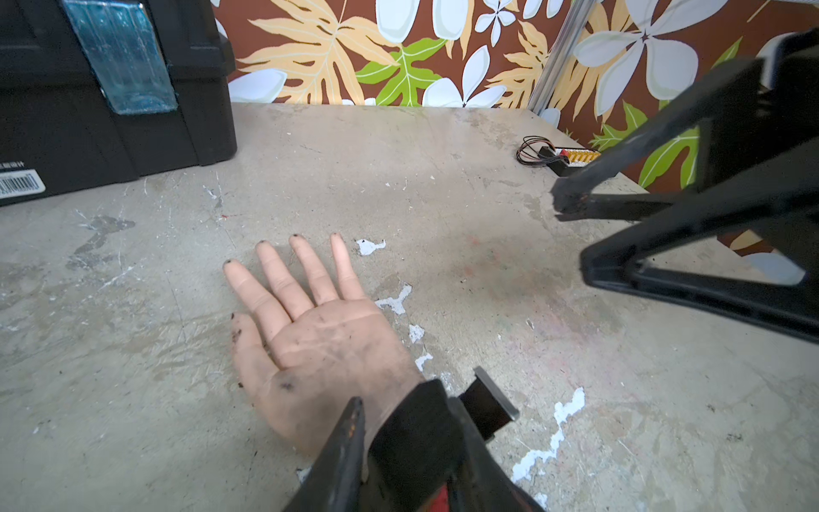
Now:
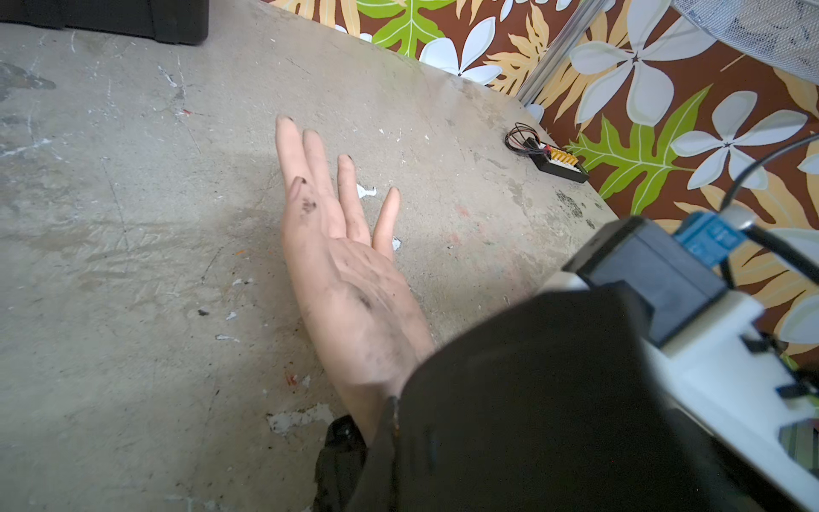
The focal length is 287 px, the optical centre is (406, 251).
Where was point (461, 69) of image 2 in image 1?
[464, 100]
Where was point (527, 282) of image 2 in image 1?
[553, 300]
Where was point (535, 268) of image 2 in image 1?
[562, 283]
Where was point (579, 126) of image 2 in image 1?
[600, 118]
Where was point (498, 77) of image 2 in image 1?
[504, 95]
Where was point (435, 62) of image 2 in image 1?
[437, 102]
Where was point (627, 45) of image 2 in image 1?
[633, 26]
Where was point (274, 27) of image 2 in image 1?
[289, 122]
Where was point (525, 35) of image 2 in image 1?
[521, 50]
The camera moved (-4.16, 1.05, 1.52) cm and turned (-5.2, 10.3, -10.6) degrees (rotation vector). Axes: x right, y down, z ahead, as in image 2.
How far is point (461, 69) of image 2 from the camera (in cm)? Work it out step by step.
In image 1: (464, 100)
Lens distortion: small, but non-square pixels can throw off triangulation
Depth: about 64.7 cm
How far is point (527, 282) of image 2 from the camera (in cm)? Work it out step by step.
In image 1: (553, 300)
Lens distortion: small
Corrected for the turn = (553, 300) rotated by (5.2, -10.3, 10.6) degrees = (483, 291)
Disparity in x = 483 - 527 = -44 px
Pixels from centre = 483 - 406 = 77 px
Depth = (focal length * move right - pixels from centre * move ahead) / disparity = (287 * (-4.16) - 77 * 1.52) / (-44) = (-1193.92 - 117.04) / (-44) = -1310.96 / (-44) = 29.8 cm
